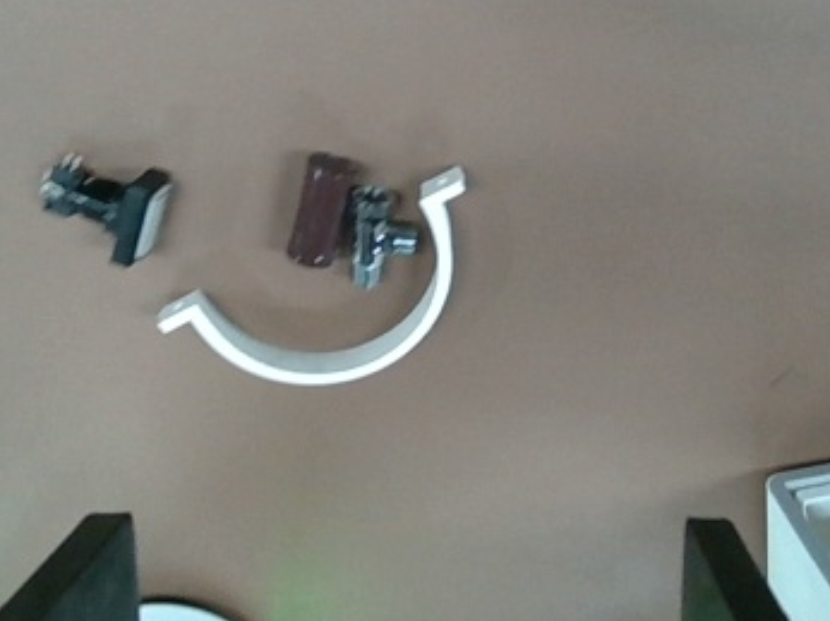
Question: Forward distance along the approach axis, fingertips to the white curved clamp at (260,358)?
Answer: 396 mm

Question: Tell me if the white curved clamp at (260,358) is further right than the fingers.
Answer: no

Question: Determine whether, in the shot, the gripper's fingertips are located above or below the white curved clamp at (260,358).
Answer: below

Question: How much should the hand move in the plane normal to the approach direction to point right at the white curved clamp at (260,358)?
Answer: left: 117 mm; down: 57 mm

